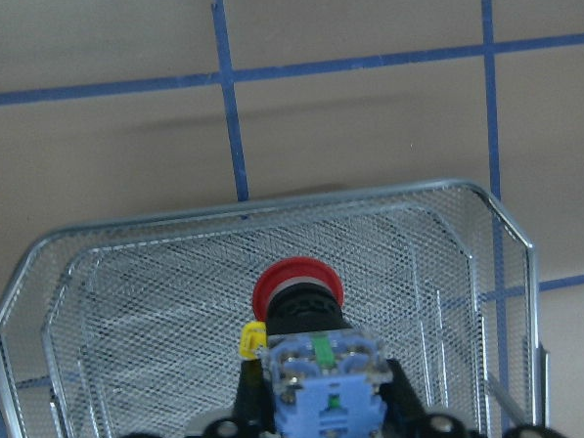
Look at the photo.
Does the gap between the lens and the point at x=532, y=340 exceed 10 cm?
(A) Yes
(B) No
Answer: A
Which has the lower depth value, the point at x=558, y=314 or the point at x=128, y=165?
(A) the point at x=558, y=314
(B) the point at x=128, y=165
Answer: B
Could you estimate how far the point at x=290, y=246 is from the camera?
(A) 9.4 cm
(B) 19.5 cm
(C) 40.2 cm
(D) 4.6 cm
Answer: C
distance the point at x=223, y=370 and the point at x=532, y=340
(A) 58.8 cm
(B) 26.0 cm
(C) 39.1 cm
(D) 88.4 cm
Answer: B
If you measured from the camera, would the point at x=109, y=66 or the point at x=561, y=353 be closer?
(A) the point at x=109, y=66
(B) the point at x=561, y=353
Answer: A
If I'm looking through this camera, how far away is the point at x=223, y=370?
(A) 18.7 cm
(B) 40.6 cm
Answer: B
How far would I have to move to get from the point at x=558, y=314 to the point at x=561, y=353 in a straight line?
(A) 2.5 cm
(B) 4.5 cm
Answer: B
